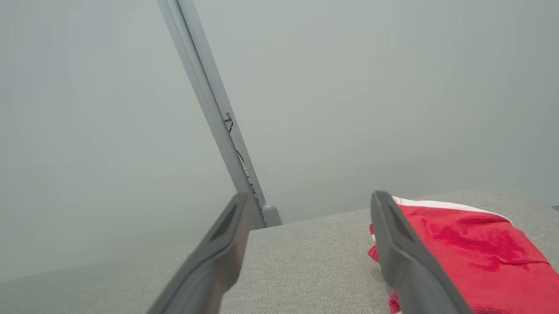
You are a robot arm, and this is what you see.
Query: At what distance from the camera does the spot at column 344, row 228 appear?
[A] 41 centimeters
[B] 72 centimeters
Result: A
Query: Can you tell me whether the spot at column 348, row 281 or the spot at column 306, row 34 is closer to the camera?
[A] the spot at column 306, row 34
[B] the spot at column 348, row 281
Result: B
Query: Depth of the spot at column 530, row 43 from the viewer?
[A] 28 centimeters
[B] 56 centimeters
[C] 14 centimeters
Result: B
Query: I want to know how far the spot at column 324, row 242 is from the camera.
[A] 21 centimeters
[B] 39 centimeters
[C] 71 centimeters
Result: B
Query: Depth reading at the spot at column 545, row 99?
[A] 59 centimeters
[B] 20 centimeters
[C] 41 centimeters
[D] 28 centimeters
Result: A
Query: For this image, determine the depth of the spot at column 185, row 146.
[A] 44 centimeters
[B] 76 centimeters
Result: B
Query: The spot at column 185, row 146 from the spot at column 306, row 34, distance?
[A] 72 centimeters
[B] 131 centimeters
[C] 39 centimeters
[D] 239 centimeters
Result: C
